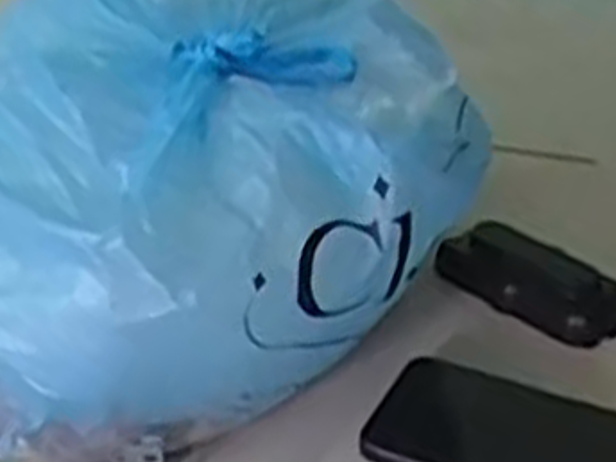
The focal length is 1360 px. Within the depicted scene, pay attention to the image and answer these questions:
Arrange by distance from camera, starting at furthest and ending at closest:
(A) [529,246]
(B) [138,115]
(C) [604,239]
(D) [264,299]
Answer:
(C) [604,239], (A) [529,246], (B) [138,115], (D) [264,299]

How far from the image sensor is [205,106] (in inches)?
25.51

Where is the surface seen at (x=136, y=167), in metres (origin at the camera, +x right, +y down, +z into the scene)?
(-0.078, -0.029, 0.617)

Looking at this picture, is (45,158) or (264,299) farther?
(45,158)

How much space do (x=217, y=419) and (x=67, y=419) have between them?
73 mm

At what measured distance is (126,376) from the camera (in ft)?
2.005

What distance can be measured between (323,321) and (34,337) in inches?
5.07

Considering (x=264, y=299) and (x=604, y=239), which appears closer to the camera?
(x=264, y=299)

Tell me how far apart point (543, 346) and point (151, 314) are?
0.247m

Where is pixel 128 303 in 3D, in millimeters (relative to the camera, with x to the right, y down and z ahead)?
(-77, 31, 579)

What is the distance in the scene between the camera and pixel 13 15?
0.769 meters

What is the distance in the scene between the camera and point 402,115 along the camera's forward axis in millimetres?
639

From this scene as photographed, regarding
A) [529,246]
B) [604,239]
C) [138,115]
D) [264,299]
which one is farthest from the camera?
[604,239]

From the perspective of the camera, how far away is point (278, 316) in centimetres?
59.4

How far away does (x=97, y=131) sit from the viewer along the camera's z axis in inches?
25.22

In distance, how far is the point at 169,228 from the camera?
1.931ft

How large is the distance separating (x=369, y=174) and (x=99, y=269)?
128 mm

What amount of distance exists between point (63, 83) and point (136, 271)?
12.3 cm

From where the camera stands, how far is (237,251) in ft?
1.930

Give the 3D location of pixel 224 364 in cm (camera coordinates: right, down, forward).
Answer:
(-3.7, 6.0, 60.9)

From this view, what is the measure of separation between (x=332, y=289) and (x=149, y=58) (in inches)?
6.60

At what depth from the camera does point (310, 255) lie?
59.0cm
